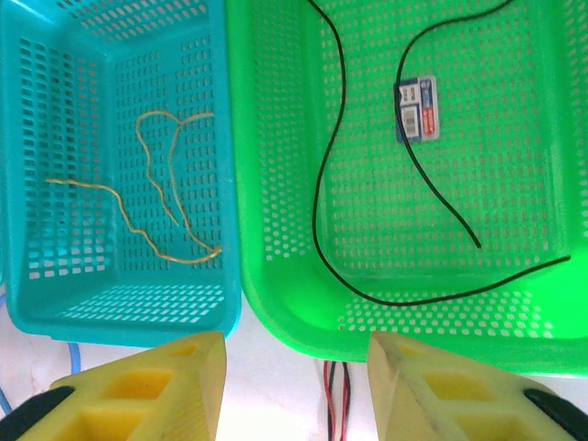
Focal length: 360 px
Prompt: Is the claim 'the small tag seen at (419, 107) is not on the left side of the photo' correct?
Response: yes

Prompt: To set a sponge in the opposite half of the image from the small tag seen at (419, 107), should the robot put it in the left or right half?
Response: left

